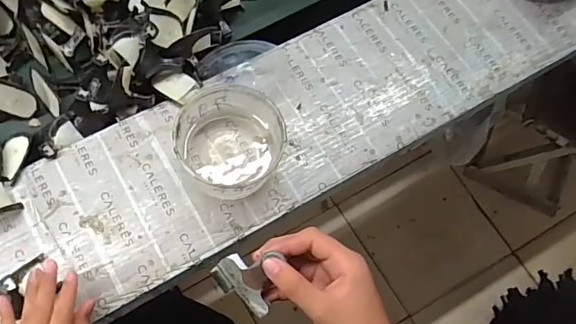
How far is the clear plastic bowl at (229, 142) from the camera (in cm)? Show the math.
Edge pixels: (229, 84), (229, 200)
Actual size ≈ 12.9 cm
Apparent size = 200 - 84 = 116 px
Focal length ≈ 450 px
Distance = focal length × actual size / apparent size = 450 × 12.9 / 116 = 50.0 cm
